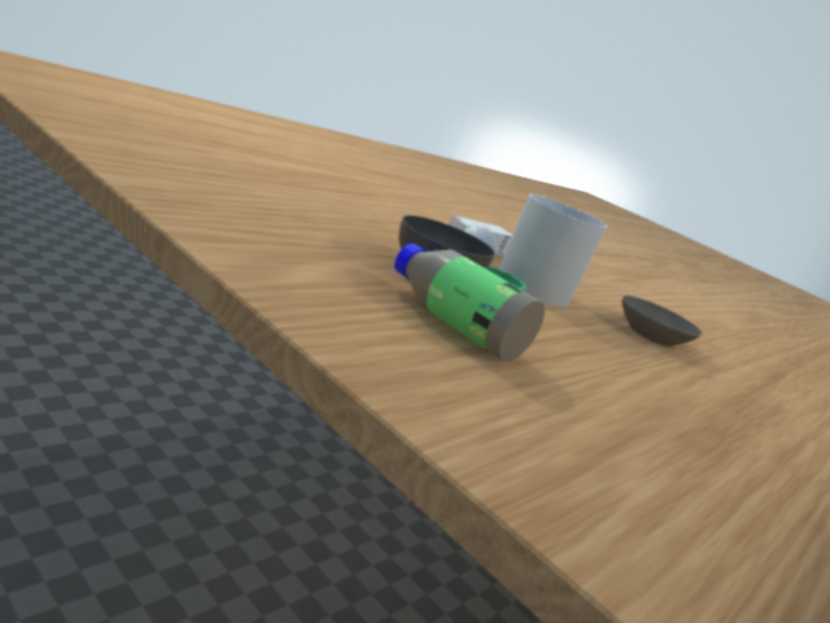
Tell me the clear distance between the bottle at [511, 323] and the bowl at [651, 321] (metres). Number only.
0.249
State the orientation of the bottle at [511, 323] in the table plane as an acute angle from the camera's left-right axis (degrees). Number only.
42
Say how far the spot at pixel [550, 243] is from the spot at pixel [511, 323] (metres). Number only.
0.246
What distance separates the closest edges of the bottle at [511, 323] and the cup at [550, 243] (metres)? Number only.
0.167
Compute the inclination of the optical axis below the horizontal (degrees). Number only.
19
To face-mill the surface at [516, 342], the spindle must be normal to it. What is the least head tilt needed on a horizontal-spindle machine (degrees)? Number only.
0
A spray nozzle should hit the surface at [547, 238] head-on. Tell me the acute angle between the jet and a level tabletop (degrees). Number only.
0
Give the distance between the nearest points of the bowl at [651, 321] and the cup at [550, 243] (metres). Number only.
0.056
